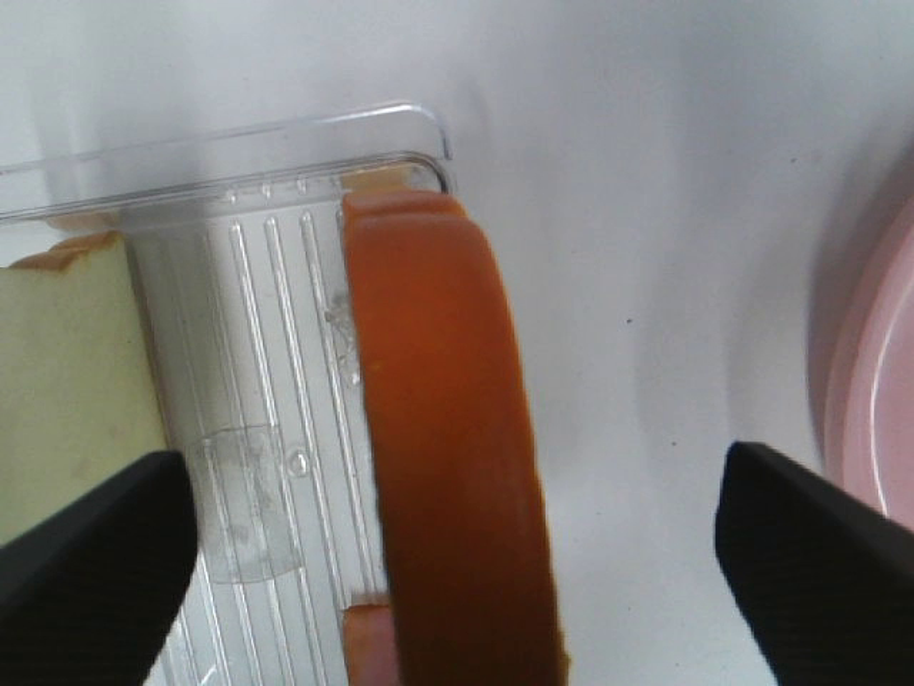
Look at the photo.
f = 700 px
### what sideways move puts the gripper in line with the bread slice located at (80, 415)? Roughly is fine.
Left 9 centimetres.

